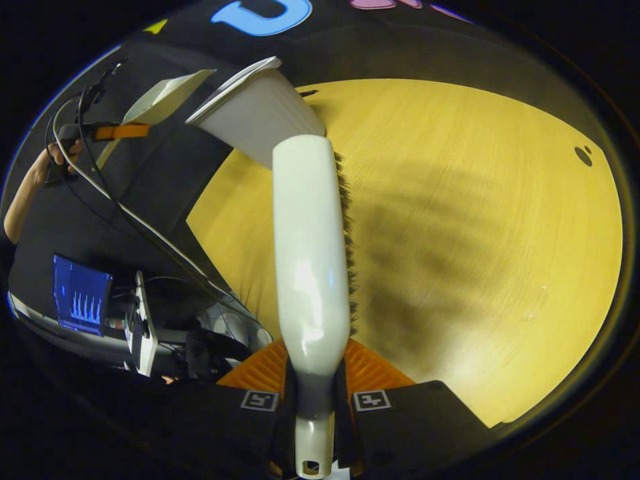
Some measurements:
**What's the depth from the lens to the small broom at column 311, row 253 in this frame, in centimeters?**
Approx. 10.2 centimeters

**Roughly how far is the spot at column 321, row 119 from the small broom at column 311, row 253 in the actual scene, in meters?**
Approx. 0.521 meters

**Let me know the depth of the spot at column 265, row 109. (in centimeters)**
Approx. 28.6 centimeters

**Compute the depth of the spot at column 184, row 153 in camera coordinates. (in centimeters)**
Approx. 74.4 centimeters

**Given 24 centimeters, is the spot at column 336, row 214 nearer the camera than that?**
Yes

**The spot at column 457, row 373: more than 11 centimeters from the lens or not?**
Yes

